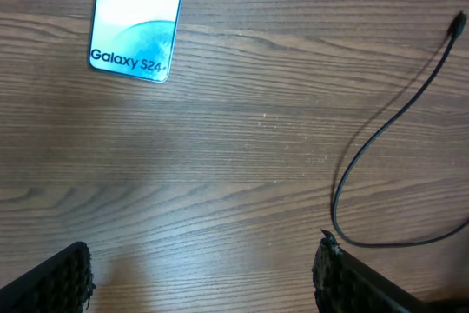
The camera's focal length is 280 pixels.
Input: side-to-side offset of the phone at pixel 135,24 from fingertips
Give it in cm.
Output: left 5.4
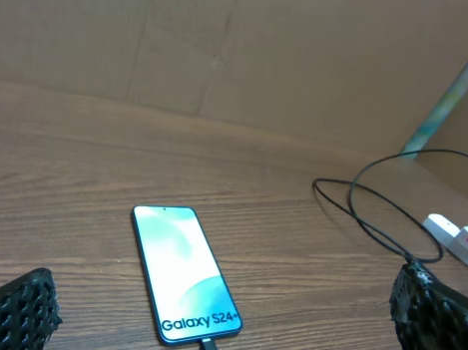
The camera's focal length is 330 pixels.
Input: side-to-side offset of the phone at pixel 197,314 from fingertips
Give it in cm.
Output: left 1.4
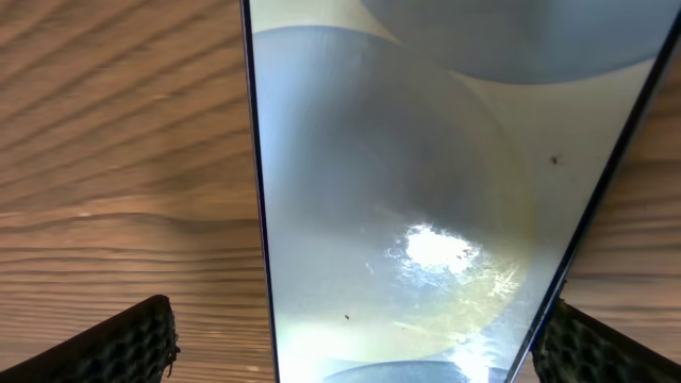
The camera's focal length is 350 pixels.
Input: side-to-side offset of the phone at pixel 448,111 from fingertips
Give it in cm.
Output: right 2.3
